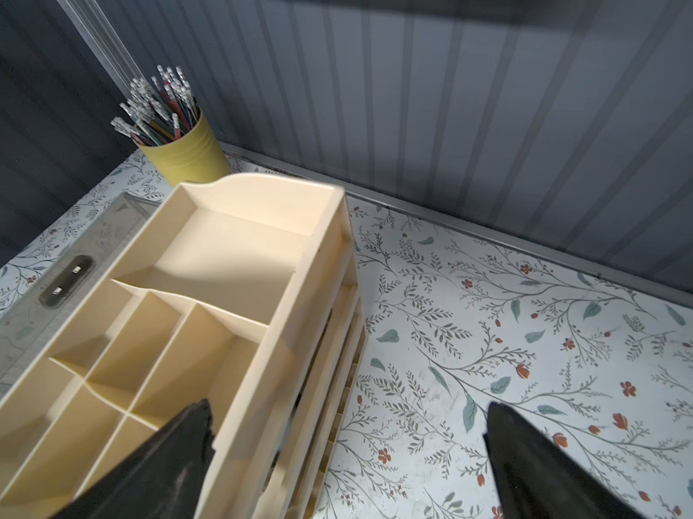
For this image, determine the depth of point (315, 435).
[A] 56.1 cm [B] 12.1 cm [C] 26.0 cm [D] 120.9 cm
C
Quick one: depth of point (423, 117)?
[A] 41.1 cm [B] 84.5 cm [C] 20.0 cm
A
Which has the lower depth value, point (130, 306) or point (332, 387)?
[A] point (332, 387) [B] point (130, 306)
B
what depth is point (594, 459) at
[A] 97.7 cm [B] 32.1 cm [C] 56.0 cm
B
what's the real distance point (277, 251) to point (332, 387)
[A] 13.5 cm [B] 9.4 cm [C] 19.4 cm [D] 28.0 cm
A
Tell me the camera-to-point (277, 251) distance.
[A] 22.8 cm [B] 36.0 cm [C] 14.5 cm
A
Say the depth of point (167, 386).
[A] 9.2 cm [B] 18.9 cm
B
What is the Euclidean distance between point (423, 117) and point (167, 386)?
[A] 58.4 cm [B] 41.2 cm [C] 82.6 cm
B
